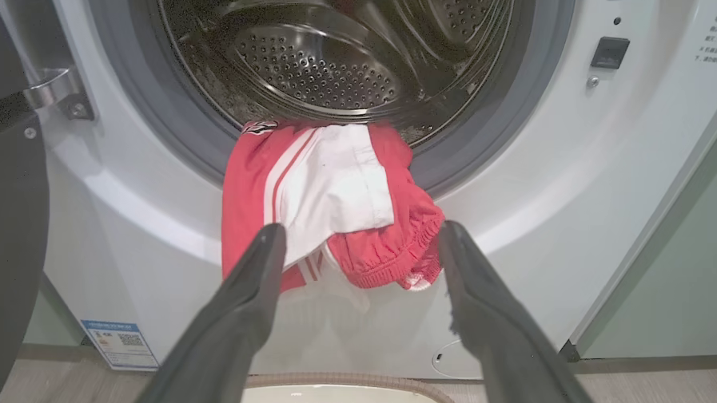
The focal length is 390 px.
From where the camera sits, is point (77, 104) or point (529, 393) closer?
point (529, 393)

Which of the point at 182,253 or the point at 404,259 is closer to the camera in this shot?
the point at 404,259

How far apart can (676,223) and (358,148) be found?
32.2 centimetres

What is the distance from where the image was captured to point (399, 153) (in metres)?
0.363

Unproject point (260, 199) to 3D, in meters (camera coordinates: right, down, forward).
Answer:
(-0.084, -0.002, 0.339)

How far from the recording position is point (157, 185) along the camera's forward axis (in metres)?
0.367

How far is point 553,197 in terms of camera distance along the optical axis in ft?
1.163

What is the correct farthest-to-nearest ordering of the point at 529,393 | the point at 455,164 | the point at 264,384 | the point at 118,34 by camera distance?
the point at 264,384, the point at 455,164, the point at 118,34, the point at 529,393

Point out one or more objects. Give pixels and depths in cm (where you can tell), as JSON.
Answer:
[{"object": "drum", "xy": [311, 62]}, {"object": "grey seal", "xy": [547, 55], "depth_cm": 28.1}]

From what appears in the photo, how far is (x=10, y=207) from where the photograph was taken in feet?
0.897

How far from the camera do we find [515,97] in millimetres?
303

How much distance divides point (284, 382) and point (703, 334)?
0.550 meters

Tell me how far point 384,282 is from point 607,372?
52.3 cm

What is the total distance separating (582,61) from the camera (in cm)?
28.4

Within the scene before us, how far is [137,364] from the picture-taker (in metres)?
0.555

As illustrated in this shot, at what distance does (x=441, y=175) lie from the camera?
35.3 centimetres

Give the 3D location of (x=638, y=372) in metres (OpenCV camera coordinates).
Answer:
(0.450, 0.277, 0.621)

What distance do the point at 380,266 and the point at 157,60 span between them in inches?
9.46
